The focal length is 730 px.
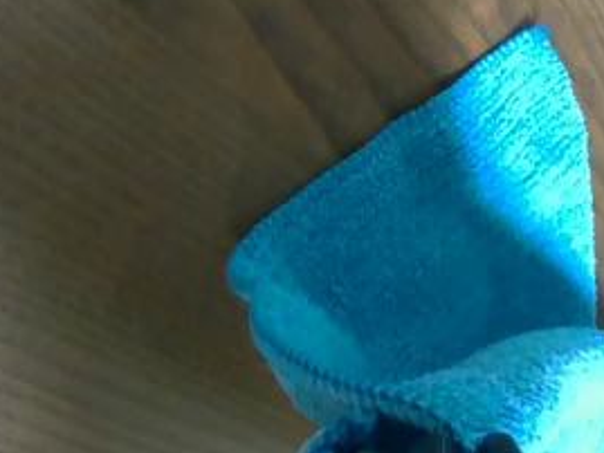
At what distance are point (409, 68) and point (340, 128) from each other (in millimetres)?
28

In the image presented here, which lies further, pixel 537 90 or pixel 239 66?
pixel 537 90

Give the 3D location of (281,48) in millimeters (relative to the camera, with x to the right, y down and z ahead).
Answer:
(-4, -44, 185)

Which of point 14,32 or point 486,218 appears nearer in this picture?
point 14,32

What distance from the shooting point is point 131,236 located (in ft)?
0.59

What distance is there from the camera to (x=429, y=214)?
21.9 centimetres

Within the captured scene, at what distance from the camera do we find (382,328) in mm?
215

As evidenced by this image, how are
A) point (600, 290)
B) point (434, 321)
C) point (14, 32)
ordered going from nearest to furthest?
1. point (14, 32)
2. point (434, 321)
3. point (600, 290)

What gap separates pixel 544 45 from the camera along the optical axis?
22.7cm

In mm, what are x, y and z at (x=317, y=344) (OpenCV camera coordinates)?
(5, 32, 201)

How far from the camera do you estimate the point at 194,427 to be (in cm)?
20.0

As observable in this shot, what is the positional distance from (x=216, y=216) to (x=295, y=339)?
3.8 centimetres

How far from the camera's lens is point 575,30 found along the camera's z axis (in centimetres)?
23.5

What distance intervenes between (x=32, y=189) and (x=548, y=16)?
160 millimetres

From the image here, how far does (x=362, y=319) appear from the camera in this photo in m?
0.21

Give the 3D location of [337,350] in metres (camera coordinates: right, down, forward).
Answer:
(0.011, 0.034, 0.204)

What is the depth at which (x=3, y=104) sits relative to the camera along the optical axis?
159 millimetres

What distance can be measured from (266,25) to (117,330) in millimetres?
80

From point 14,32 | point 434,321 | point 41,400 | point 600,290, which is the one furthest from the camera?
point 600,290

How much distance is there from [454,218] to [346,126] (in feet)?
0.16

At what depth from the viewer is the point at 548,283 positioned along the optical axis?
25.0 centimetres

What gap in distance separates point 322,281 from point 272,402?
37 millimetres

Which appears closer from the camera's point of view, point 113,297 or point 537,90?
point 113,297
